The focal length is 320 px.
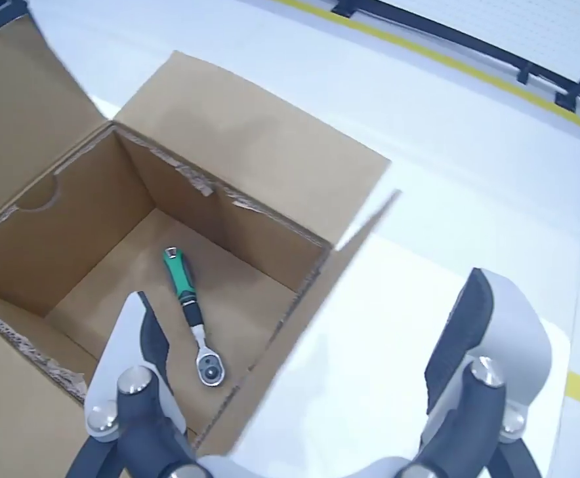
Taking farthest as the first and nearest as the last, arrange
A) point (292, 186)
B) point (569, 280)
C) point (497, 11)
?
point (497, 11)
point (569, 280)
point (292, 186)

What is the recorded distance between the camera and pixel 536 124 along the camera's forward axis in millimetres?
1644

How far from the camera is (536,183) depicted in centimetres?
142.5

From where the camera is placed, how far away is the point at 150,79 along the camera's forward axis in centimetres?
40.4

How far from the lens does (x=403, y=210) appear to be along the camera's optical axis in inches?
51.57

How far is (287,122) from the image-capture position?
0.367m

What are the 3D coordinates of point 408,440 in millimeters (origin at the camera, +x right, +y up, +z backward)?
(143, -251, -364)

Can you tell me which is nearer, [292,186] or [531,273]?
[292,186]

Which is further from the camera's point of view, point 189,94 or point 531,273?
point 531,273

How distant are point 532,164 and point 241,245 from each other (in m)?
1.702

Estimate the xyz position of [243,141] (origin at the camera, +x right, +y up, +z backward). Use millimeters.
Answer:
(-53, 104, -361)

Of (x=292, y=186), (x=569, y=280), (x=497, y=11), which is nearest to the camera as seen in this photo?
(x=292, y=186)

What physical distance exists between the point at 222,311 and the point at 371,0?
231.2 centimetres

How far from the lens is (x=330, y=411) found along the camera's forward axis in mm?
380

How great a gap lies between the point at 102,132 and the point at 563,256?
1.640 meters

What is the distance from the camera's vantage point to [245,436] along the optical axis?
1.210 ft

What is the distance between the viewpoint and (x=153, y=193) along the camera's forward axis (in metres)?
0.485

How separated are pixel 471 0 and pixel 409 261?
2052 millimetres

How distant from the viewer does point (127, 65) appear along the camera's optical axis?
1.648 m

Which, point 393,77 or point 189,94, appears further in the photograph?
point 393,77

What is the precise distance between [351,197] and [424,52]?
6.736 ft

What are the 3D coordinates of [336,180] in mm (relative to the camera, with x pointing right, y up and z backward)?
(47, 60, -341)

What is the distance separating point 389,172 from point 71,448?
1389mm
